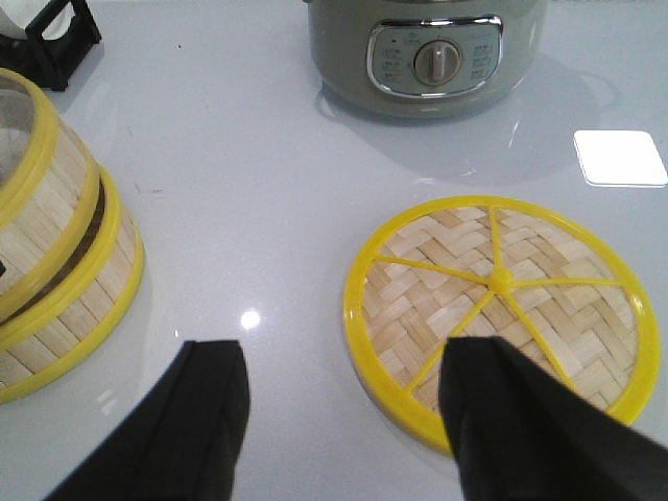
Looking through the camera, the spot at pixel [543, 231] is about 410 mm away.
The vector from the spot at pixel [272, 468] to the spot at pixel [188, 183] has a length of 285 mm.
The camera sees the spot at pixel [54, 268] at a depth of 339 mm.
The actual distance between the spot at pixel [543, 231] and the spot at pixel [572, 246] is close to 24 mm.
In the real scene, the spot at pixel [426, 30] and the spot at pixel [371, 124] are separated by 126 mm, point to point.
